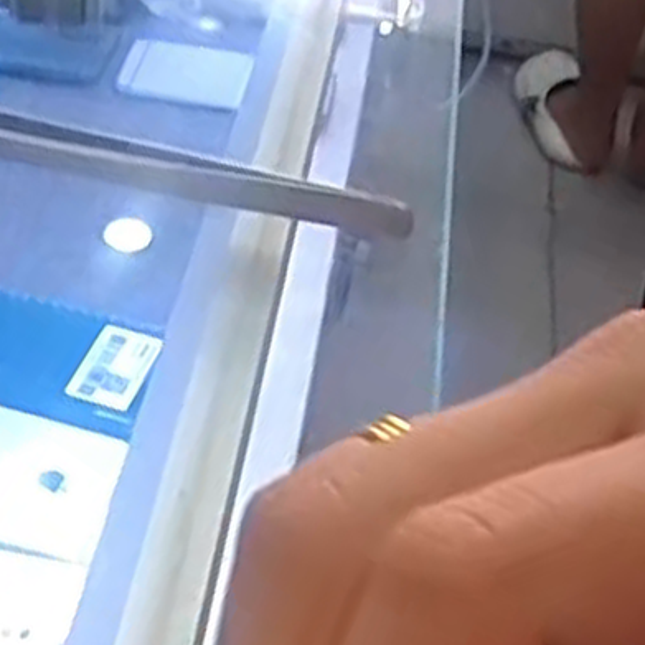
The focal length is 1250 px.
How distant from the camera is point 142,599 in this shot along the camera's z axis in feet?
0.60

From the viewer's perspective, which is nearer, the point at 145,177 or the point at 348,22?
the point at 145,177

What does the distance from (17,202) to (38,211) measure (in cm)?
1.6

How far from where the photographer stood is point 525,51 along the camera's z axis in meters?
2.01

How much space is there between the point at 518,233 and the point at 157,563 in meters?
1.59

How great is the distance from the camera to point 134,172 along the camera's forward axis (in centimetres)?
23.9

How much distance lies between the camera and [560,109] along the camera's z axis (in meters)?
1.92

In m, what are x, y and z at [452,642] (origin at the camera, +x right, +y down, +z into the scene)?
(0.011, 0.027, 0.109)

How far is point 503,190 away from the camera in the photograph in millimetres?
1754

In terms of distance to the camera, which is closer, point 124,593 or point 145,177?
point 124,593

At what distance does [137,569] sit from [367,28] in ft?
2.43

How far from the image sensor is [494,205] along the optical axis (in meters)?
1.72

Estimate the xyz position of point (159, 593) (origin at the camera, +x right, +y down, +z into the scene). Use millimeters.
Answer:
(-24, 39, 183)

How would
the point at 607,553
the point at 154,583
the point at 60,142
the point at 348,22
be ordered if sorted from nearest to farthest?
the point at 607,553 < the point at 154,583 < the point at 60,142 < the point at 348,22

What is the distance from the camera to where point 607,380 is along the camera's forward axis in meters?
0.14

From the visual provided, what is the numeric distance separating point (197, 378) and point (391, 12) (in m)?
0.71

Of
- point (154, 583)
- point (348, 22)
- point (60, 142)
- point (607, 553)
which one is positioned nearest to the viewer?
point (607, 553)

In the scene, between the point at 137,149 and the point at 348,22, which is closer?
the point at 137,149

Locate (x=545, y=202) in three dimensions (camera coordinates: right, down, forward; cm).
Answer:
(32.1, -17.5, 182.5)

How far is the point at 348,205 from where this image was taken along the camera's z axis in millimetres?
236

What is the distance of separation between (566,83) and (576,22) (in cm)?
9.6

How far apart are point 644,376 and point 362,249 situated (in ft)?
2.98

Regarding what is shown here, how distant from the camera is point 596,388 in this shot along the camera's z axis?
0.442ft
